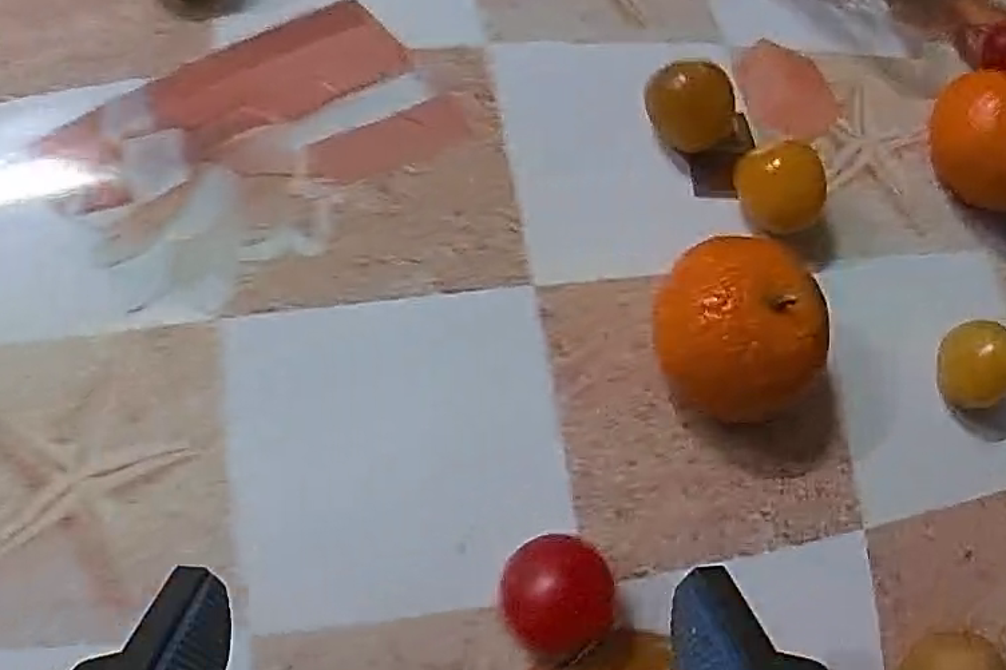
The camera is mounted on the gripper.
Question: Width of the red tomato please. (in centimeters) Leave out the unit.
Answer: 2.0

Question: How far off is the checkered table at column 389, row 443 from whoever took this picture, in centimeters? Leave out the unit.
Answer: 16.1

Question: Quick one: depth of the red tomato, in centimeters? Leave out the unit.
Answer: 13.8

